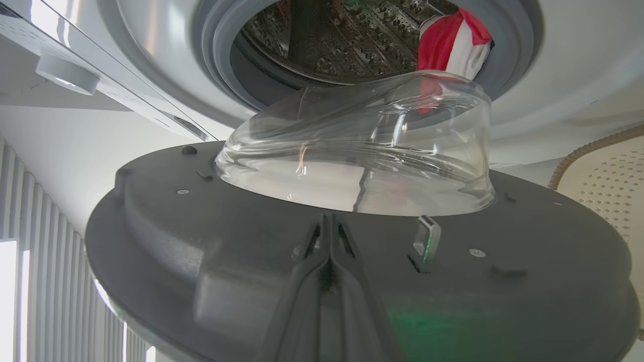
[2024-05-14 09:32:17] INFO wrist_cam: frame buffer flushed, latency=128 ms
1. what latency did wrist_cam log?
It logged a latency of 128 ms.
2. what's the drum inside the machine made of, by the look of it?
Shiny metal, probably stainless steel
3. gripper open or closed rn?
It looks closed, with the fingertips together.
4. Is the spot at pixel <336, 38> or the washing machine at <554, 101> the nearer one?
the washing machine at <554, 101>
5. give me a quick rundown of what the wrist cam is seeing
A front-loading washing machine is seen from close up with its door open, showing the clear bulging window and the dark door frame. A red and white cloth is at the edge of the drum opening. There's a beige perforated container off to the right and a ribbed wall on the left.
